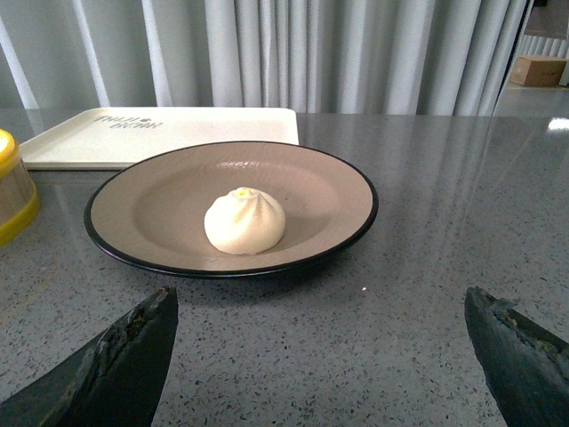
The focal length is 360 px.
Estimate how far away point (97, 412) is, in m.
0.065
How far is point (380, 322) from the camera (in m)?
0.229
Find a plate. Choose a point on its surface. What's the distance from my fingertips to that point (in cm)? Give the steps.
Where the fingertips would meet: pixel (312, 297), depth ≈ 10.0 cm
Plate: pixel (145, 213), depth ≈ 28.9 cm
Forward = object depth - fingertip depth = 28.9 - 10.0 = 18.9 cm
Right of the fingertips ≈ -12.2 cm
Down from the fingertips ≈ -2.6 cm
Straight-line distance = sqrt(forward^2 + right^2 + down^2) = sqrt(18.9^2 + (-12.2)^2 + (-2.6)^2) = 22.6 cm
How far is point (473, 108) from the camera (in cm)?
68.3
